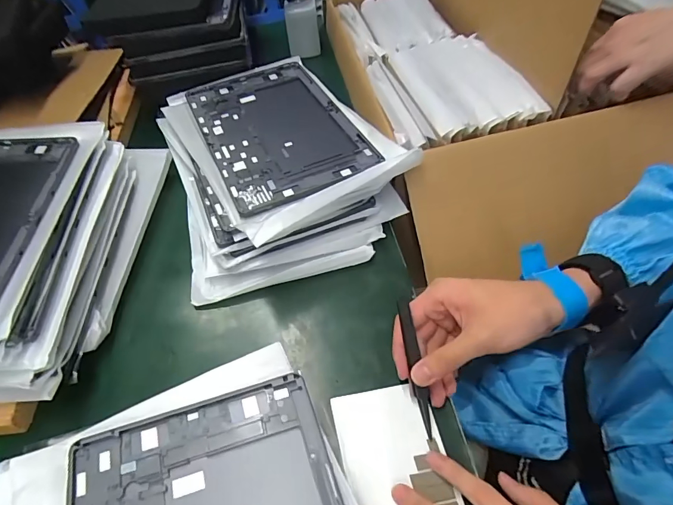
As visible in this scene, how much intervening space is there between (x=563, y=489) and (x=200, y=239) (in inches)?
16.90

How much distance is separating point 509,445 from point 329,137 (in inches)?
15.21

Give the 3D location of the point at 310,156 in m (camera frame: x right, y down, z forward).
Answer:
(-0.031, -0.108, 0.455)

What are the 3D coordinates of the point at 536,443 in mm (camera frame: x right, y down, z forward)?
(197, 191, 428)

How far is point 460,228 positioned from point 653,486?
263mm

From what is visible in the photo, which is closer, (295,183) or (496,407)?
(295,183)

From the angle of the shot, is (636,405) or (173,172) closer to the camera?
(636,405)

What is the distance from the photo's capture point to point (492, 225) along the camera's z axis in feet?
1.519

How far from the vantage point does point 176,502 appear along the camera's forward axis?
25.1 cm

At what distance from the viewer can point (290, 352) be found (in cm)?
38.0

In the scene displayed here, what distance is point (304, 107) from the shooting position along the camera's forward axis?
0.523 metres

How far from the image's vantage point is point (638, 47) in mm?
433

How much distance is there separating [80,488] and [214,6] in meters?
0.571

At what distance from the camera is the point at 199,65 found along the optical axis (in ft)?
1.775

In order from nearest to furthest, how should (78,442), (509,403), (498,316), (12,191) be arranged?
(78,442)
(498,316)
(12,191)
(509,403)

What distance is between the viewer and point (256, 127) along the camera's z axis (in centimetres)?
48.8

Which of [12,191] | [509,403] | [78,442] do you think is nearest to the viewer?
[78,442]

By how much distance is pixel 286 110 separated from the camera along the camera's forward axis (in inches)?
20.25

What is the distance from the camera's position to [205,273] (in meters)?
0.418

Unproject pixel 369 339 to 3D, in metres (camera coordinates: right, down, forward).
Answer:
(0.029, 0.081, 0.385)

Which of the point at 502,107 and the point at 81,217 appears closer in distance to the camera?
the point at 81,217

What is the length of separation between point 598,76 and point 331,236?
325 millimetres

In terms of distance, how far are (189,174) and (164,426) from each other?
301 millimetres
